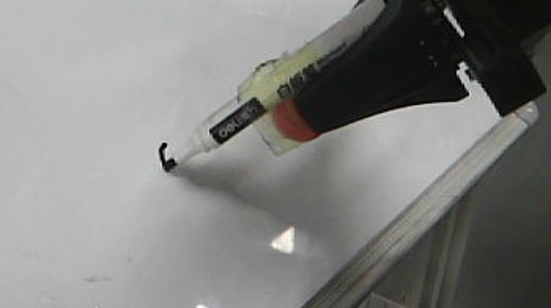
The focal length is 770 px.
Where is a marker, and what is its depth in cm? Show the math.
Pixel: (279, 79)
Edge pixels: (161, 163), (384, 4)
Span in pixels = √((384 - 161)² + (163 - 4)²) = 274 px
Actual span ≈ 12.9 cm
Depth = focal length · actual span / span in pixels = 770 · 12.9 / 274 = 36.3 cm
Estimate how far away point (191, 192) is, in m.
0.380
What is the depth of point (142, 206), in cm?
35.8
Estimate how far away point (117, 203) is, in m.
0.350
